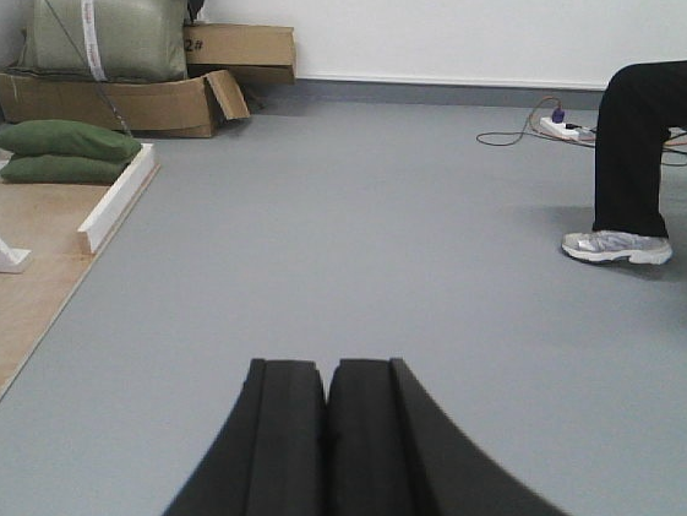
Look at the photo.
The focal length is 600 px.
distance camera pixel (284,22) 9.3 feet
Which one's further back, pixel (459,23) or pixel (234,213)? Pixel (459,23)
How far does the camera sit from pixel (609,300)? 5.6 feet
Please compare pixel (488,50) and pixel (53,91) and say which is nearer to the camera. Pixel (53,91)
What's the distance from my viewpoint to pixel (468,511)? 0.3 feet
